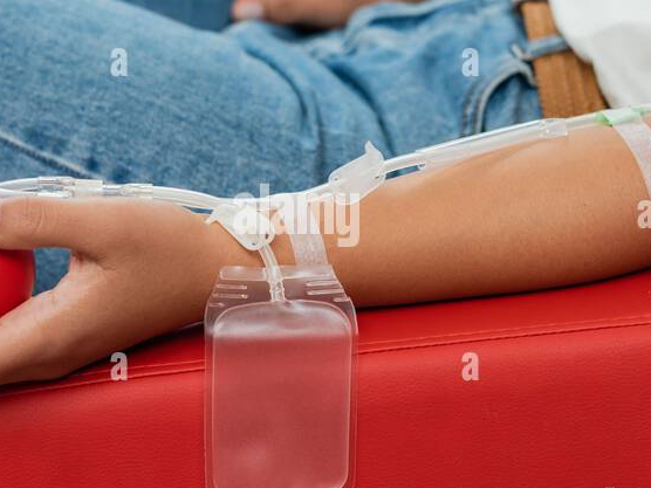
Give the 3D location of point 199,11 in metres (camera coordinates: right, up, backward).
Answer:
(-0.10, 0.19, -1.13)

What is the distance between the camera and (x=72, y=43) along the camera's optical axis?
2.83ft

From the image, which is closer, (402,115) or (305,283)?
(305,283)

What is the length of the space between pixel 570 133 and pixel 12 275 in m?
0.34

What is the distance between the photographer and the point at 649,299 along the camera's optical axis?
77 cm

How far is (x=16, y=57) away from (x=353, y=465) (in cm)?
33

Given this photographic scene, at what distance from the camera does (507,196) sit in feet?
2.56

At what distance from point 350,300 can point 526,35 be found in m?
0.31

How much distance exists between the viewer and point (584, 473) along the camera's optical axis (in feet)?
2.49

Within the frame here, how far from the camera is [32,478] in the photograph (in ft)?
2.44

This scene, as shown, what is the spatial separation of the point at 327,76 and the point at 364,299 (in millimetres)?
222

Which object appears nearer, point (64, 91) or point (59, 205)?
point (59, 205)

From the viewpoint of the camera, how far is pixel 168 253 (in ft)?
2.39

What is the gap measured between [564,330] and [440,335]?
0.22 feet

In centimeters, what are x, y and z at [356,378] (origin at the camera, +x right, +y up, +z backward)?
(2, -7, -74)

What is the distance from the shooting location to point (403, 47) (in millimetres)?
991

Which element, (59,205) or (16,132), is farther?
(16,132)

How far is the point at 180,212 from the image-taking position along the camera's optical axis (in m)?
0.74

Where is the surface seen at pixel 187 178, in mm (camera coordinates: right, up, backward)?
(-87, 41, -856)

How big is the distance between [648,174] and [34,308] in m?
0.35

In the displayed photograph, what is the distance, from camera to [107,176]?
841 mm
